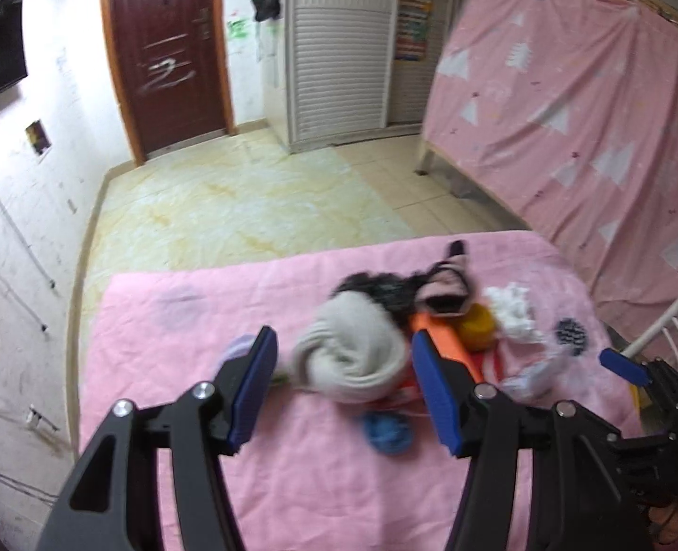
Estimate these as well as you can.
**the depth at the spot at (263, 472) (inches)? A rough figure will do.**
About 7 inches

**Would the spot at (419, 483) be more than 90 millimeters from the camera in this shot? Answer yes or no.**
Yes

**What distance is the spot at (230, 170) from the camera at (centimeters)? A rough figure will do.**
About 175 centimeters

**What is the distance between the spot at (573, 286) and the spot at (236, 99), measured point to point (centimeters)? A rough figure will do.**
About 243 centimeters

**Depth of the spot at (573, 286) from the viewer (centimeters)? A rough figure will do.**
About 28 centimeters

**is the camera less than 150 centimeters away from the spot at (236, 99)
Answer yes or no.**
No

